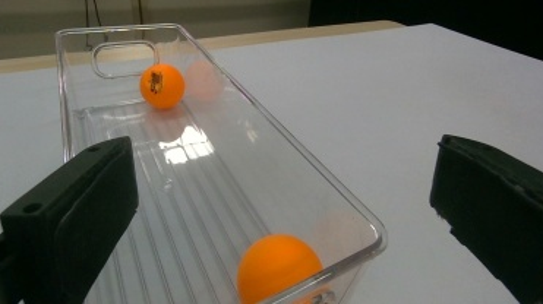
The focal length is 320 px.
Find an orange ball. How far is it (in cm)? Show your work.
Position in the image: (161, 81)
Opposite edges: (146, 70), (178, 102)
Span in the image = sqrt((178 - 146)^2 + (102 - 70)^2) = 45 px
Actual span ≈ 3.9 cm
Distance from the camera = focal length * actual span / span in the image = 320 * 3.9 / 45 = 27.7 cm
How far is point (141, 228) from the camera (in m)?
0.194
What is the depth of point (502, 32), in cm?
94.4
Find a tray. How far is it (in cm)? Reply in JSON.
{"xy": [234, 186], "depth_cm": 22.9}
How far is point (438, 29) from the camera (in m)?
0.624
